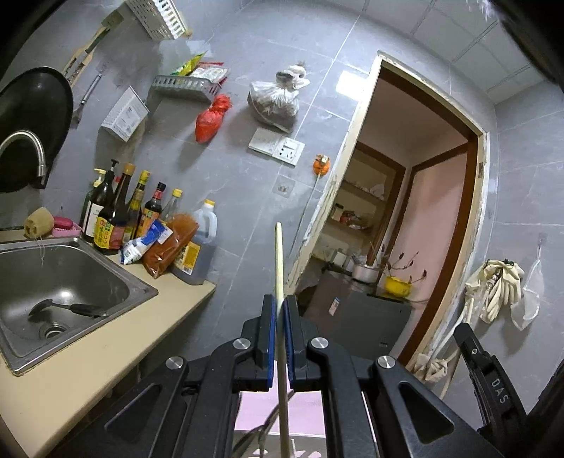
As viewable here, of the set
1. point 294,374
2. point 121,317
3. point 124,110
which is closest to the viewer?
point 294,374

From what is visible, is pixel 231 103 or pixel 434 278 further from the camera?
pixel 434 278

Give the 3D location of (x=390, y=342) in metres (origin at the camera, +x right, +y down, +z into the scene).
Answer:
(0.703, 0.608, 1.135)

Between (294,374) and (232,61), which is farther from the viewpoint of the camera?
(232,61)

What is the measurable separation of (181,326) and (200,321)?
3.40 inches

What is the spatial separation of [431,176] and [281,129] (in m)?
1.501

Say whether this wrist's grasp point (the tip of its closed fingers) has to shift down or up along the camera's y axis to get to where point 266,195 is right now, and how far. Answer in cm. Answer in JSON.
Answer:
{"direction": "up", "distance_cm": 19.5}

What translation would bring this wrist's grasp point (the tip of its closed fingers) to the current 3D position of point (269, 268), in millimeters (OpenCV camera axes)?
(-29, 39, 573)

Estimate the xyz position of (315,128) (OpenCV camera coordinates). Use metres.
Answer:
(0.128, -0.407, 0.666)

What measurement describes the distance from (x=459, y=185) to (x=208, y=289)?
61.76 inches

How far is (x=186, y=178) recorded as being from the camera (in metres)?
0.678

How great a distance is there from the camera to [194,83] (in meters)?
0.538

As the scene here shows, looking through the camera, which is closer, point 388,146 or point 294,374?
point 294,374

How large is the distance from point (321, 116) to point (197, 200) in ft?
1.716

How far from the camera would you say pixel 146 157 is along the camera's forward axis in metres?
0.669

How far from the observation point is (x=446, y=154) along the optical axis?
121.0 cm

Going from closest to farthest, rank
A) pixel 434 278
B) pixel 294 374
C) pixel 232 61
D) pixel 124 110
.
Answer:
pixel 294 374, pixel 124 110, pixel 232 61, pixel 434 278

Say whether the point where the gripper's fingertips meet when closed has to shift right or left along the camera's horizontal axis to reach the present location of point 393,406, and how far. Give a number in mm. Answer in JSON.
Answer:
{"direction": "right", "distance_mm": 34}

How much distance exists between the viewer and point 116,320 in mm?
290

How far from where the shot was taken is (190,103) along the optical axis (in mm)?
656

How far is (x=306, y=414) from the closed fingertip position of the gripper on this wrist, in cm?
27.9

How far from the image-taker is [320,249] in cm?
201.5

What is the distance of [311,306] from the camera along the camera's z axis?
1.509m

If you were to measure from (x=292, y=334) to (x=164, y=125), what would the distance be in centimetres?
88.5

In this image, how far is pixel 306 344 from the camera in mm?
80

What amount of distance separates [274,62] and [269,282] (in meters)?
0.857

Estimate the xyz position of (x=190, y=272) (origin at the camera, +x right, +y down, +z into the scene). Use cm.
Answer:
(-26.0, 8.0, 59.8)
